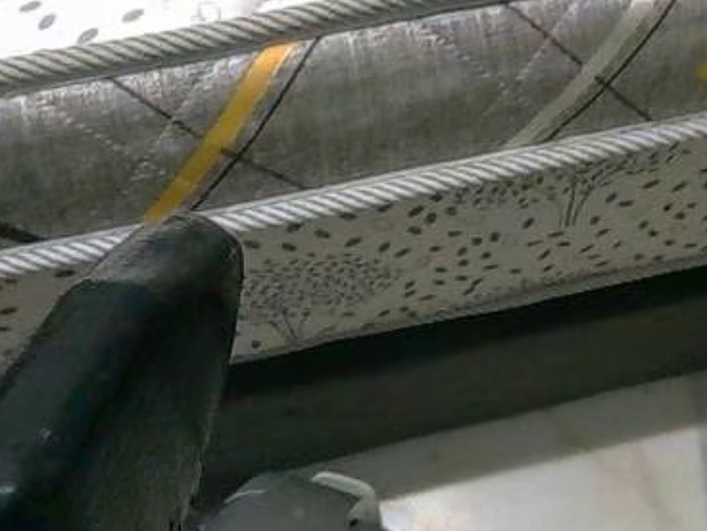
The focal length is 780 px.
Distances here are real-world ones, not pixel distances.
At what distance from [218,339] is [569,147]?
0.840 ft

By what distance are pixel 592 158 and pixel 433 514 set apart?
0.371m

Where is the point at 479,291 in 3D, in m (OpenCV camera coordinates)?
(0.070, 0.014, 0.426)

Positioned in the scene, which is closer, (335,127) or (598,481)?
(335,127)

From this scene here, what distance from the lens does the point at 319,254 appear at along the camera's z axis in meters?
0.359

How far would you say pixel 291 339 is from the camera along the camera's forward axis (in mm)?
433

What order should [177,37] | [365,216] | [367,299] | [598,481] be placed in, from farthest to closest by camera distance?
[598,481], [367,299], [365,216], [177,37]

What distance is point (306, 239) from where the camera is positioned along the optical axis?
34.5cm

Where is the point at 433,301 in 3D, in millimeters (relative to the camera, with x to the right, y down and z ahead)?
(44, 19, 425)

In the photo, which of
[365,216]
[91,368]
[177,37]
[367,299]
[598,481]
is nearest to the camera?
[91,368]

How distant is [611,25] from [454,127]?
7.3 cm

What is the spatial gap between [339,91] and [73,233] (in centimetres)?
12.0

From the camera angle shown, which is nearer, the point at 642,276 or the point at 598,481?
the point at 642,276

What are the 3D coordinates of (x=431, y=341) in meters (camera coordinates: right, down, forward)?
(0.047, 0.044, 0.461)

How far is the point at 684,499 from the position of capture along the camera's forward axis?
1.932 feet

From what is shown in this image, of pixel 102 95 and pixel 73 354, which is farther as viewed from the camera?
pixel 102 95

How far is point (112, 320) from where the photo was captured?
0.071 m

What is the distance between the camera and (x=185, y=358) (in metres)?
0.081

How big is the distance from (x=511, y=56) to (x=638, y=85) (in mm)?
56

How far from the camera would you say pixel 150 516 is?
0.076 m

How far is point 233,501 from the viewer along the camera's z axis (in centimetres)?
29.7

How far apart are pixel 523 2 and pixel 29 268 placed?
22.0 cm

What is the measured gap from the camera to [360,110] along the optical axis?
0.299 metres
